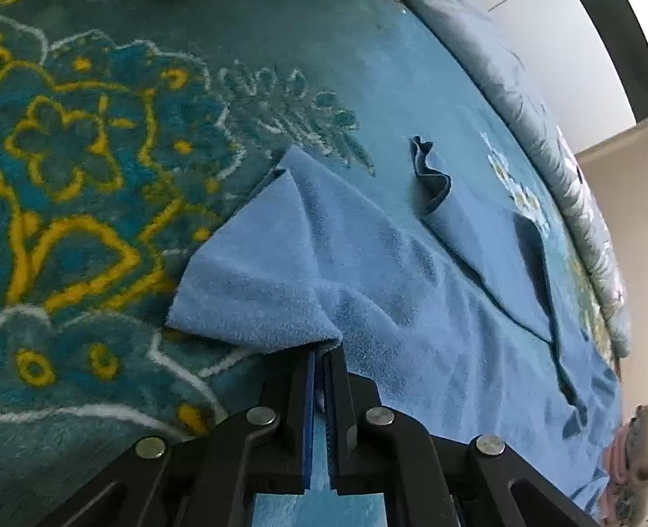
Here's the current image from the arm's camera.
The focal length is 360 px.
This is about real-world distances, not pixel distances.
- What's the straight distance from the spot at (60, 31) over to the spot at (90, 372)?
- 131 mm
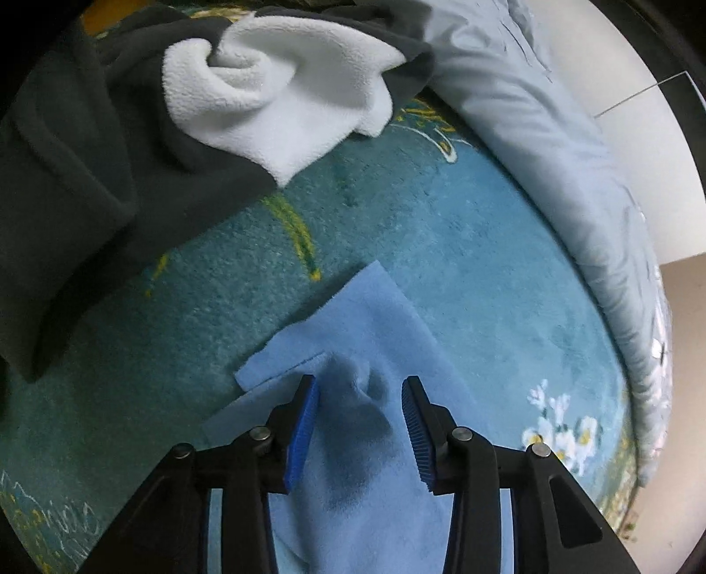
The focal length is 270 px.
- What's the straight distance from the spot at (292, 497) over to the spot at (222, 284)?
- 105 mm
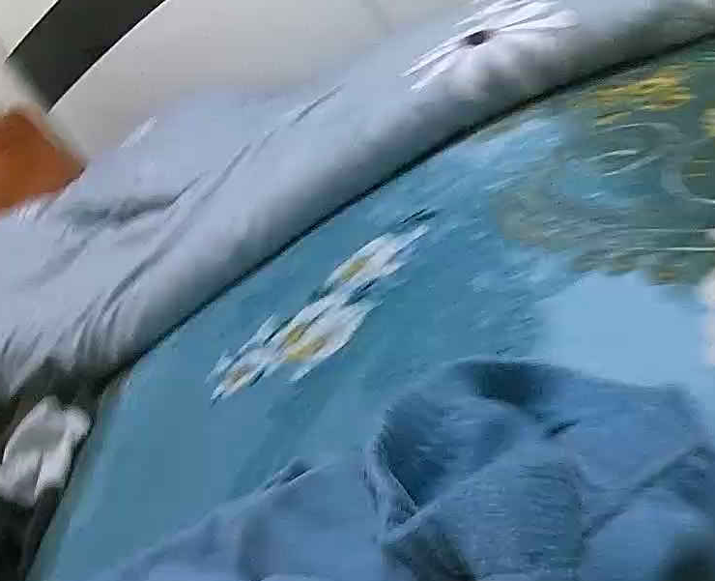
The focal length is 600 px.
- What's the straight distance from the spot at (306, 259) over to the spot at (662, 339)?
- 413 mm
